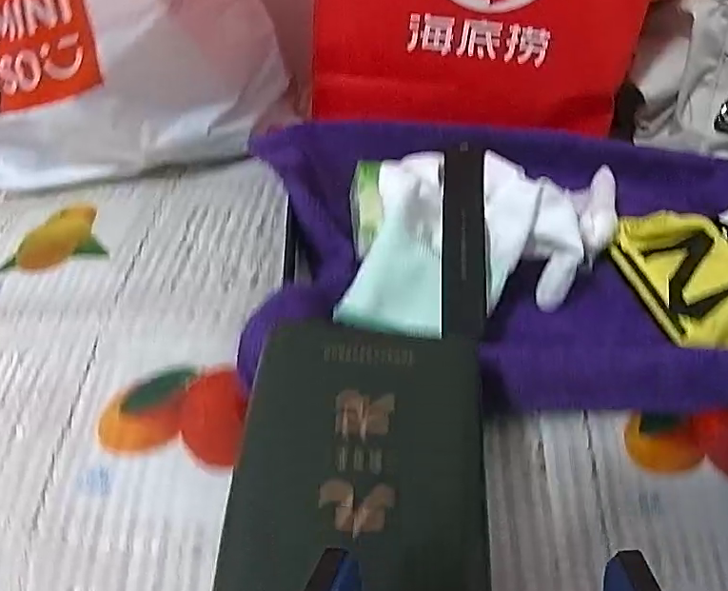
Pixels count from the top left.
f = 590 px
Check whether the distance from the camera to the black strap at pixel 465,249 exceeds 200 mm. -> yes
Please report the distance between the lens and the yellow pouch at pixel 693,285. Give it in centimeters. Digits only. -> 28.9
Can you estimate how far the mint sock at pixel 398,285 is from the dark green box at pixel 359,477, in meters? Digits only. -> 0.124
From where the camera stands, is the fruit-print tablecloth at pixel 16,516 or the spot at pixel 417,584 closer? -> spot at pixel 417,584
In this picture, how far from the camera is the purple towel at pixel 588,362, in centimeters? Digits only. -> 23.5
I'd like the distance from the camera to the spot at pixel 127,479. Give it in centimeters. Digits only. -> 22.8
